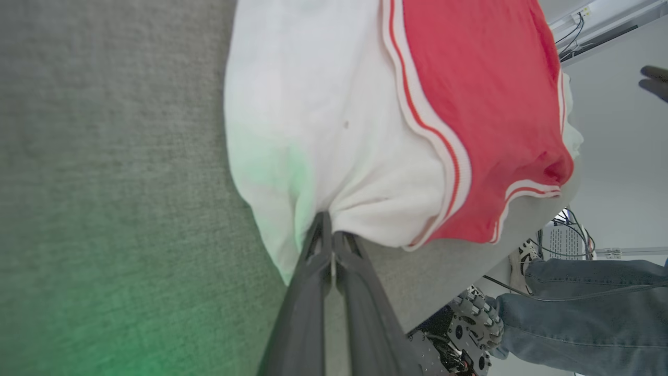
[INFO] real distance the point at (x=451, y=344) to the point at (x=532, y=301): 27.8 centimetres.
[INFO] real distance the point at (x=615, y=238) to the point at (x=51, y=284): 171.4 centimetres.
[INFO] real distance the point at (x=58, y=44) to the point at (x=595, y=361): 78.5 centimetres.
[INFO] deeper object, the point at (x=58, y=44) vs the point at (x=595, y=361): The point at (x=595, y=361).
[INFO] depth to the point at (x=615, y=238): 109.0 centimetres.
